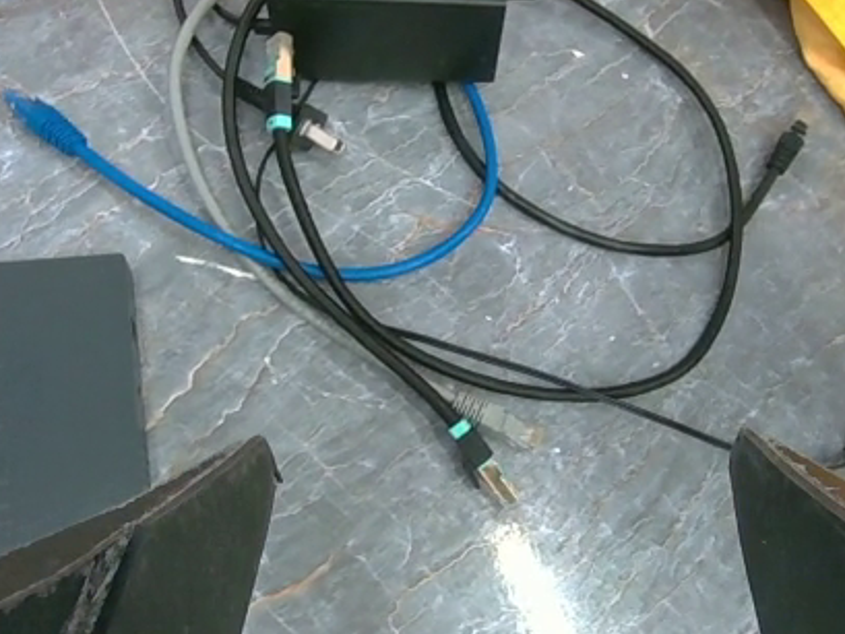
From the camera's view, to reach the small black box-shaped switch seen at [385, 5], which way must the small bright-blue plug seen at [32, 110] travel horizontally? right
Would the gripper's fingertips be short of the small black box-shaped switch seen at [385, 5] after a 6 inches push forward? Write 1 for yes and 0 for no. 1
Tell me whether the small bright-blue plug seen at [32, 110] needs to go down or up in the image to reach the small black box-shaped switch seen at [385, 5]. up
